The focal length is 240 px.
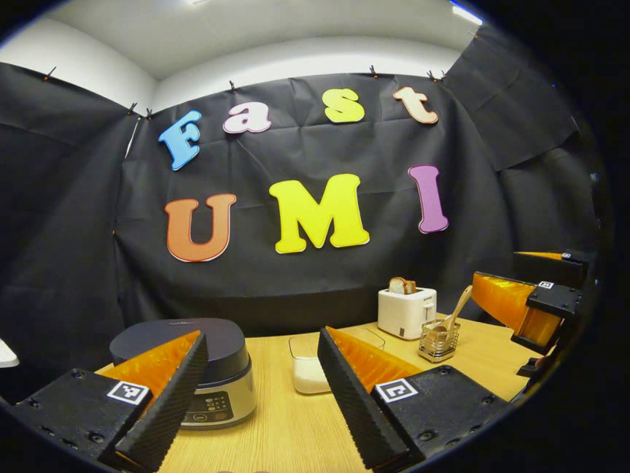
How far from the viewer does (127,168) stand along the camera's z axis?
2.634 ft

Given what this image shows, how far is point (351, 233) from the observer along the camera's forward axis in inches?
30.24

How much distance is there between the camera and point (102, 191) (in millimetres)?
686

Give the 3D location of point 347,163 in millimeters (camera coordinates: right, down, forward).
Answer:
(128, -298, 806)

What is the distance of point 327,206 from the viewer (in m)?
0.781

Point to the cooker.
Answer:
(211, 369)

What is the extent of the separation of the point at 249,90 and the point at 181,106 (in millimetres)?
412

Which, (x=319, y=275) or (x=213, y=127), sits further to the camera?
(x=213, y=127)

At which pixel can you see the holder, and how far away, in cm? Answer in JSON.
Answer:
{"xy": [437, 340], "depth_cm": 40.1}

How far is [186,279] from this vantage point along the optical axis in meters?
0.712

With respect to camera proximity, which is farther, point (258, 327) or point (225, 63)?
point (225, 63)

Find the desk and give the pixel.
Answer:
[282, 431]

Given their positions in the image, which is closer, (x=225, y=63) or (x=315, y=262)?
(x=315, y=262)

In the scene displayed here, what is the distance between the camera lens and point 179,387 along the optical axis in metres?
0.070

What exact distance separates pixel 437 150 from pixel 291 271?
2.566 feet

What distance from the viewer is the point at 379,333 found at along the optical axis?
2.196 feet

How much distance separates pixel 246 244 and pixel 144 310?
21.26 inches

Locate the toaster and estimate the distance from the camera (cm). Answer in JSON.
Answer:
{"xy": [405, 312], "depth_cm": 58.4}

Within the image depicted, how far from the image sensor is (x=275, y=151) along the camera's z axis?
82.9 cm

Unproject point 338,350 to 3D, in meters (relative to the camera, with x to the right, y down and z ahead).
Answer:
(0.017, 0.073, 0.117)

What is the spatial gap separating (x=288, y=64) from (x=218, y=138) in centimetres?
82.4
